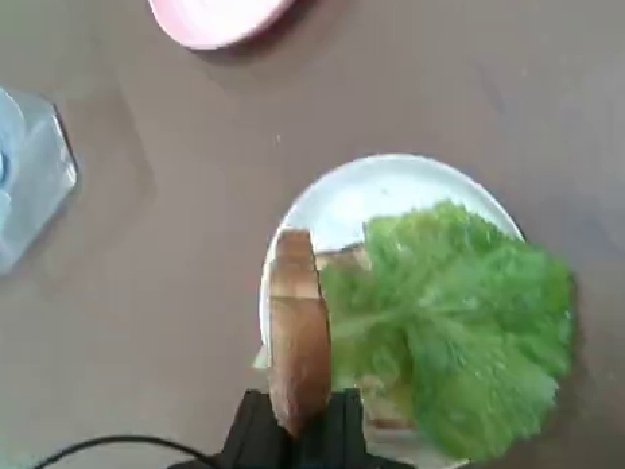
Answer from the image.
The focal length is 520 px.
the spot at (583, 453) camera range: 25.0 cm
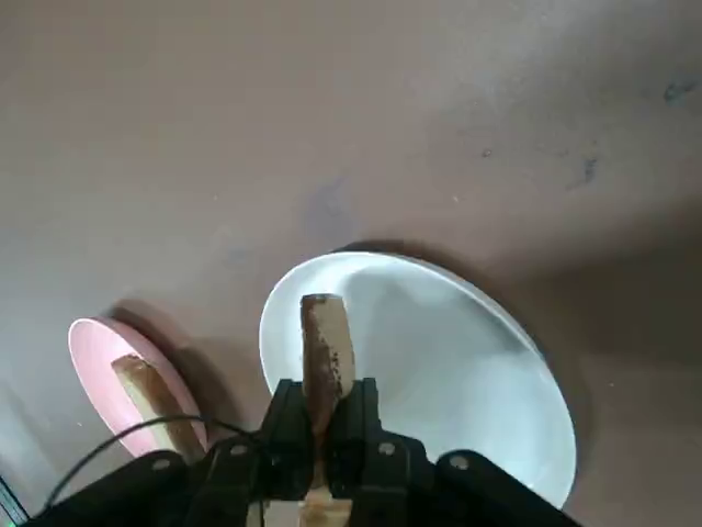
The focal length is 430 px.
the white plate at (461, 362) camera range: 21.4 cm
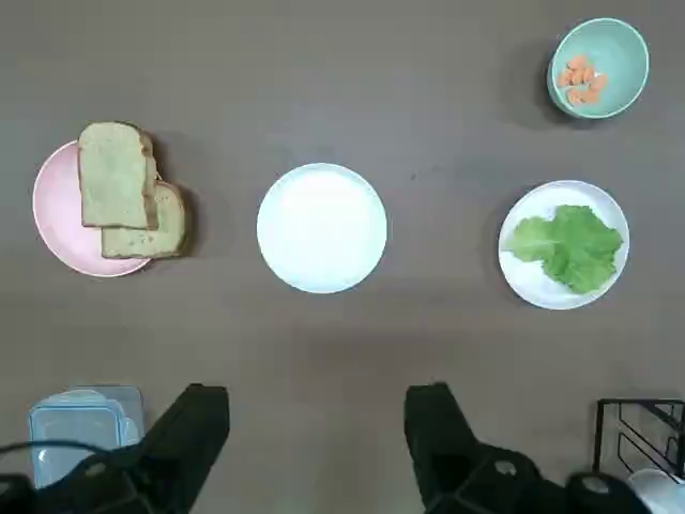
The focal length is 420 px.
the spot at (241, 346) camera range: 63.9 cm
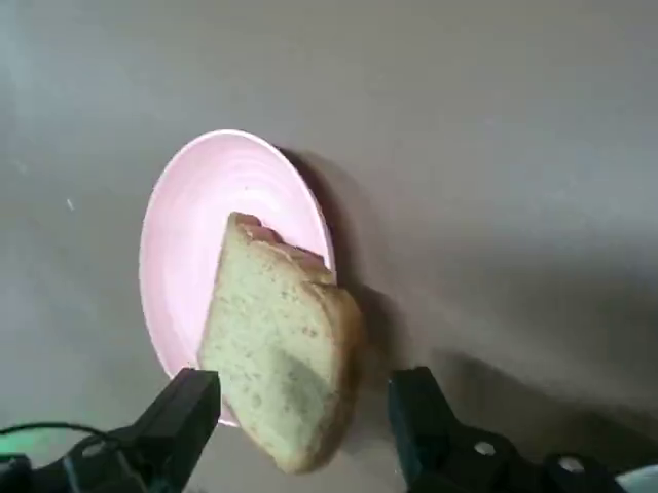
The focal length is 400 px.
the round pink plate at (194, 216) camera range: 31.4 cm
